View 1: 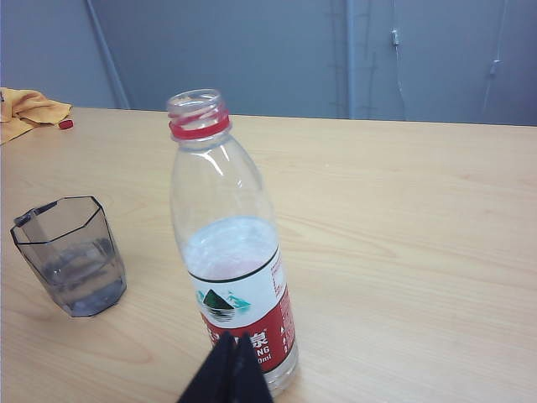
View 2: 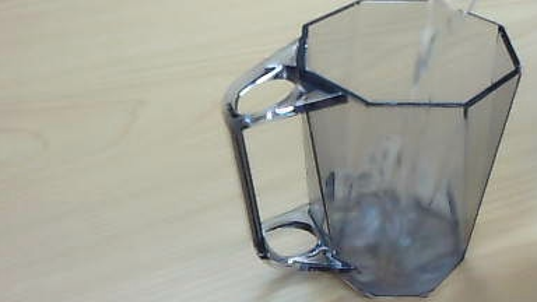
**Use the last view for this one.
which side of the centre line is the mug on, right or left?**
right

